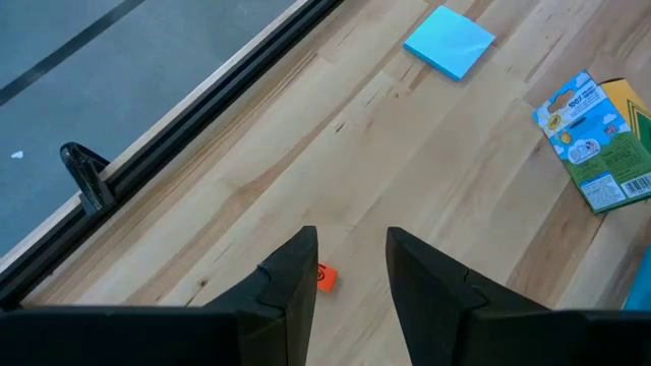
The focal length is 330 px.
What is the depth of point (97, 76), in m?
1.49
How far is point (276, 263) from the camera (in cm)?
7.6
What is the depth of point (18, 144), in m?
1.38
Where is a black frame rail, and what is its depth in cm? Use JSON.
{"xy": [42, 258], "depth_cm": 29.5}
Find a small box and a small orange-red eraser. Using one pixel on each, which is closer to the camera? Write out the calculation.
Small box: at (449, 41), depth ≈ 38.3 cm
Small orange-red eraser: at (327, 278), depth ≈ 29.5 cm
Depths: 29.5 < 38.3
Closer to the camera: small orange-red eraser
